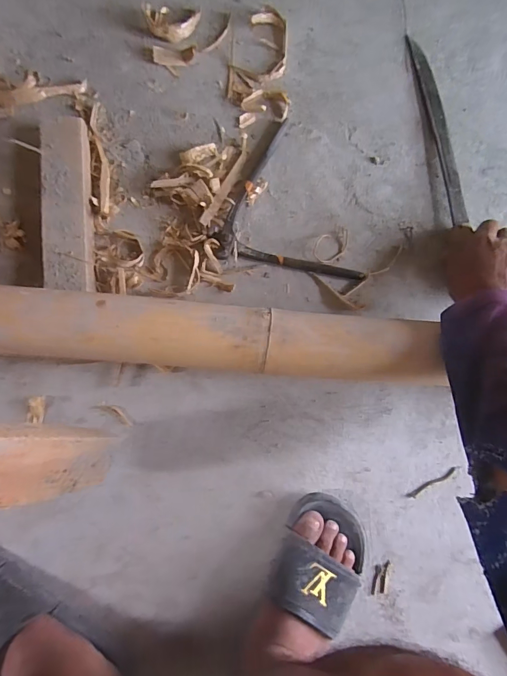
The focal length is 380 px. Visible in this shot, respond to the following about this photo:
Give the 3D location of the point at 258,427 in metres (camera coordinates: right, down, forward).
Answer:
(0.007, 0.122, 0.513)

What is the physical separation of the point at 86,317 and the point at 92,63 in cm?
39.4

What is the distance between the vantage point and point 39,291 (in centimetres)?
41.5

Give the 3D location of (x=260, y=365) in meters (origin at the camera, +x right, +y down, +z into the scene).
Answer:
(0.008, 0.031, 0.435)

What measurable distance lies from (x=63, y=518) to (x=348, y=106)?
694 millimetres

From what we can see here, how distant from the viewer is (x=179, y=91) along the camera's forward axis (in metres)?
0.541

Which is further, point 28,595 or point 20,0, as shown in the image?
point 20,0

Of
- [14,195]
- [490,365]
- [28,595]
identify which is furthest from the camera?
[14,195]

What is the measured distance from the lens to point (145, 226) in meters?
0.531

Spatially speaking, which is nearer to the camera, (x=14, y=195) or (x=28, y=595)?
(x=28, y=595)

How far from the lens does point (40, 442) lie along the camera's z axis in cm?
31.6

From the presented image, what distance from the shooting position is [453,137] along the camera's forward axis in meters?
0.544

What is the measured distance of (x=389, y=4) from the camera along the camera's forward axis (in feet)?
1.784

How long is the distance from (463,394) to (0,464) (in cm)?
41.4

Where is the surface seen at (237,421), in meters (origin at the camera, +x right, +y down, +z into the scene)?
(-0.022, 0.114, 0.515)

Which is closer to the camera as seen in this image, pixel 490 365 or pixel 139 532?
pixel 490 365

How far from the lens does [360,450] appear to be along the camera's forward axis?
51.5 centimetres

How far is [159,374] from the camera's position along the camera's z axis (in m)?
0.511

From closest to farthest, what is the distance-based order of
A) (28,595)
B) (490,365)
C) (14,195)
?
(490,365)
(28,595)
(14,195)

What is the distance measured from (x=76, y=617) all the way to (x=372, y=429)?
458 mm

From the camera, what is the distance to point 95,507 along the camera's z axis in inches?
19.36

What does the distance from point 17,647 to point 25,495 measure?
0.844 ft

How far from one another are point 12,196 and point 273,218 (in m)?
0.366
